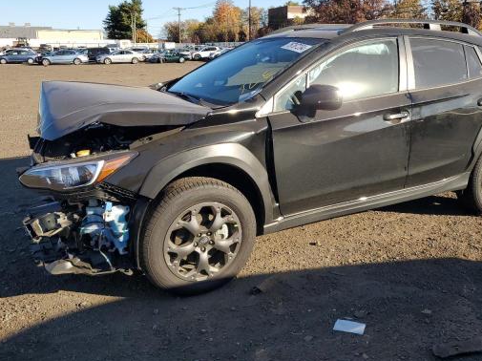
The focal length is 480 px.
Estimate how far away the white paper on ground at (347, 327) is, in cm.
303.9
